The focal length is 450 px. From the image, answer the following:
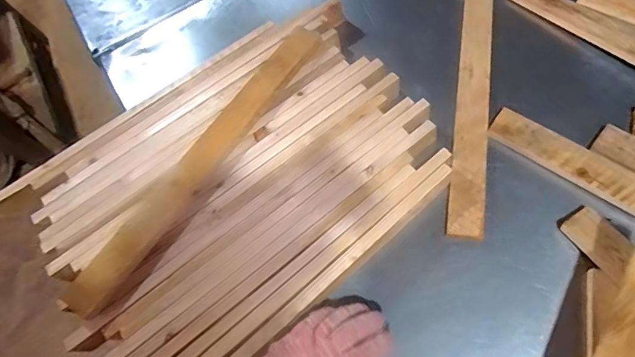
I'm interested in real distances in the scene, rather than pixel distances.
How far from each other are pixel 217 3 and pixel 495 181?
25.37 inches

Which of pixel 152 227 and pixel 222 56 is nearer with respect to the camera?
pixel 152 227

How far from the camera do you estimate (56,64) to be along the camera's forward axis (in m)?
2.090

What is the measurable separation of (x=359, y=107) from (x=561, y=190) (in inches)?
12.28

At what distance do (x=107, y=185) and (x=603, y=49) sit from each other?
31.65 inches

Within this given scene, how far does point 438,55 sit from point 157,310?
1.836ft

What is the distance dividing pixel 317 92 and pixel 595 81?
0.447 meters

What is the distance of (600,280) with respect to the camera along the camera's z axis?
0.538 metres

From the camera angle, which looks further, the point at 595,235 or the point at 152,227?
the point at 152,227

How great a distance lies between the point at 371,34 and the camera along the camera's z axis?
0.770 m

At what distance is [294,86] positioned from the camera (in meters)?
0.705

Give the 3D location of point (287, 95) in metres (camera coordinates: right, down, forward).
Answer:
(-0.044, -0.132, 0.700)

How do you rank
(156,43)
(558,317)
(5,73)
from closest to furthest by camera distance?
(558,317)
(156,43)
(5,73)

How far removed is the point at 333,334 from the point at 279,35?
1.572ft

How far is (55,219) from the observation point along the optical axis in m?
0.708

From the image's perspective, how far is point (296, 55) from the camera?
0.714 metres

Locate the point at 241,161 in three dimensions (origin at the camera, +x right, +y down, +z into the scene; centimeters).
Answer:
(-10.9, -2.7, 67.3)

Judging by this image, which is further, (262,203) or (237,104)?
(237,104)

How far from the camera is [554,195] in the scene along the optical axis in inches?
23.23

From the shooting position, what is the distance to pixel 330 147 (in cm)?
64.8

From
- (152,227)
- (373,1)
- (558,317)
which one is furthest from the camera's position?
(373,1)

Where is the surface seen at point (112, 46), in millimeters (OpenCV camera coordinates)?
(-395, -261, 908)

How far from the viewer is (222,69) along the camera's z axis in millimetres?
751
